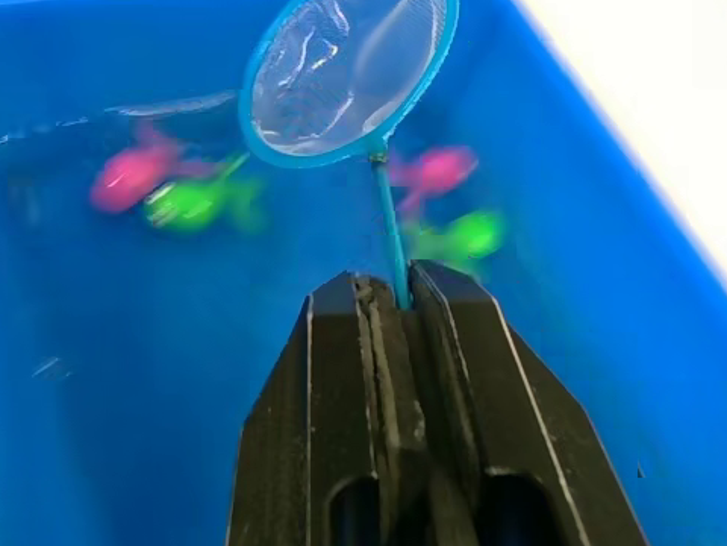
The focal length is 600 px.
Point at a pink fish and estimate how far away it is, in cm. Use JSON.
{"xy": [439, 169], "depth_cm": 23.8}
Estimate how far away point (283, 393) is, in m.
0.07
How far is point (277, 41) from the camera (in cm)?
18.0
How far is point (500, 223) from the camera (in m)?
0.24
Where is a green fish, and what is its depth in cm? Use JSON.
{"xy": [187, 207], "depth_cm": 21.0}
